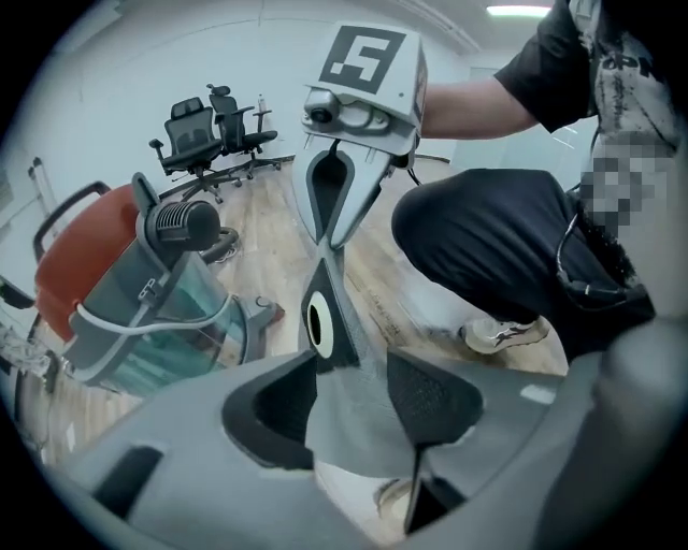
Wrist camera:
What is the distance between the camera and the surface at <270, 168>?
The camera is 182.3 cm from the surface at <270, 168>.
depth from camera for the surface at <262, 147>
Approximately 182.1 cm.
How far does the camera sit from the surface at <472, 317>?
48.7 cm or so.
